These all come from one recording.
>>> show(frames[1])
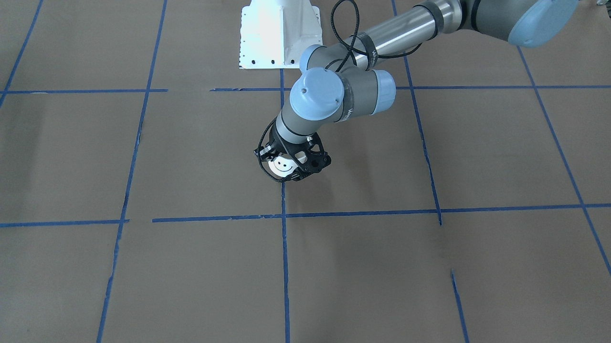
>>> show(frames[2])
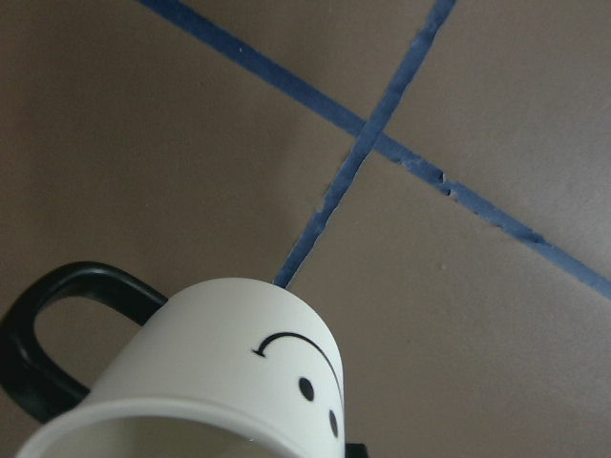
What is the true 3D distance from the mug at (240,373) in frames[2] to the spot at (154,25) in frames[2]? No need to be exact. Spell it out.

One hundred fifty-six millimetres.

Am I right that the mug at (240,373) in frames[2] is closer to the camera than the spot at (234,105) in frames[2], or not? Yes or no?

Yes.

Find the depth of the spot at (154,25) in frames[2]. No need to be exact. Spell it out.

One hundred eighty-nine millimetres.

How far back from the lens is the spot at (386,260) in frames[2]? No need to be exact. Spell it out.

Two hundred forty-three millimetres.

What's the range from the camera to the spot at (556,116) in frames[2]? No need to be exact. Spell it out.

Two hundred forty millimetres.

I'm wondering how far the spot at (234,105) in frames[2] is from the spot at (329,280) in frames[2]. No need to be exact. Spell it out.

One hundred three millimetres.

